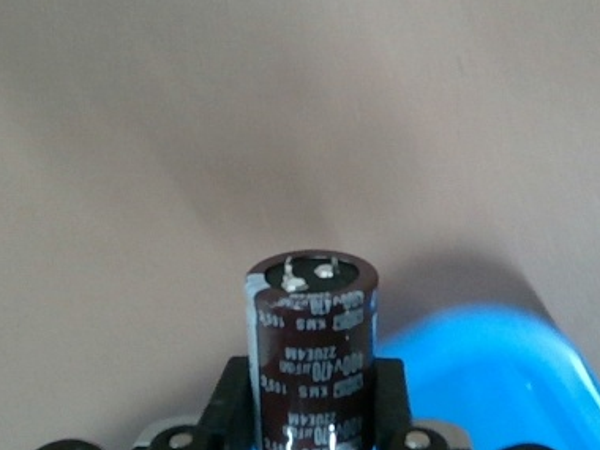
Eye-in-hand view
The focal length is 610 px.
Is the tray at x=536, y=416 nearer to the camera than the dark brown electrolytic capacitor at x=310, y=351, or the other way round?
the dark brown electrolytic capacitor
